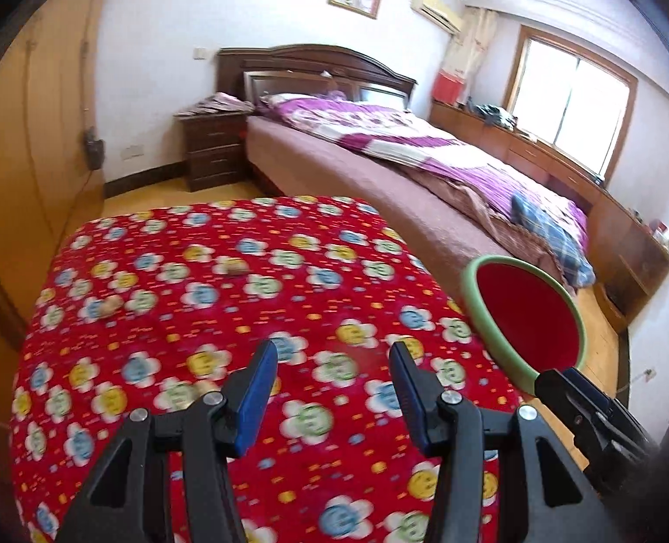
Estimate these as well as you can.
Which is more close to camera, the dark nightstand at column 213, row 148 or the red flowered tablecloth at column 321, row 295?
the red flowered tablecloth
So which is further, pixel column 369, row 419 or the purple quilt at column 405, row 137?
the purple quilt at column 405, row 137
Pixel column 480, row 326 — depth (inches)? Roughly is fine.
roughly 11 inches
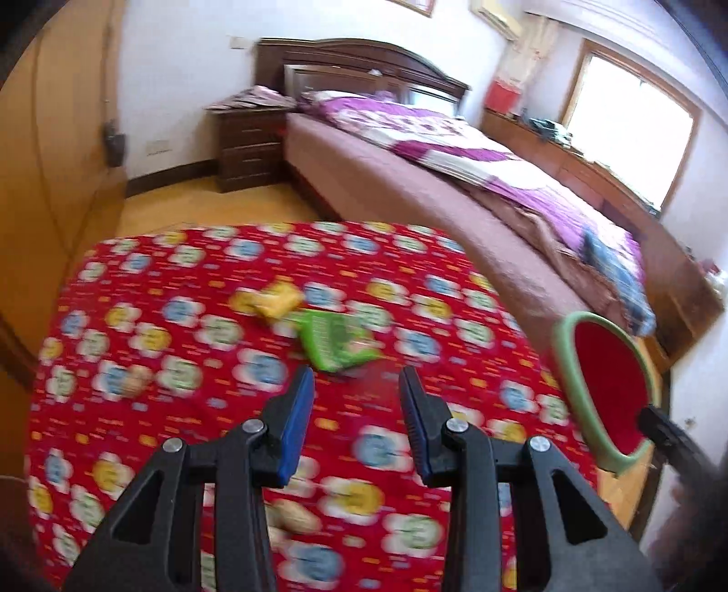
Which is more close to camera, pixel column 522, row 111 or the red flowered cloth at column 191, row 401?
the red flowered cloth at column 191, row 401
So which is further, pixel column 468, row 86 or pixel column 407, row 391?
pixel column 468, row 86
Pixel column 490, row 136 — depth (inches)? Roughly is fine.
roughly 103 inches
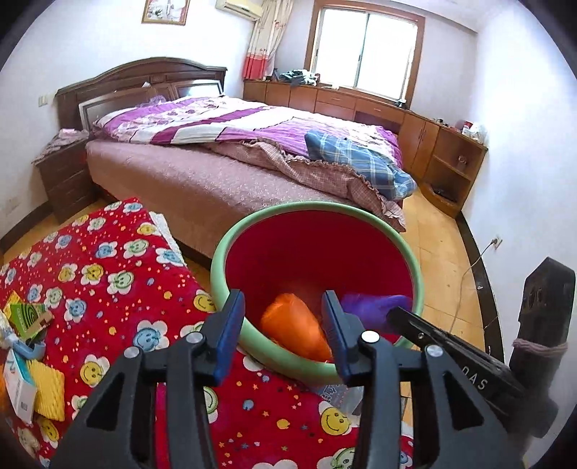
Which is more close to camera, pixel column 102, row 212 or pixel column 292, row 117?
pixel column 102, row 212
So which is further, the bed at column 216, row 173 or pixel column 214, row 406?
the bed at column 216, row 173
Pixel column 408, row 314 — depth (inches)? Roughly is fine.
roughly 6 inches
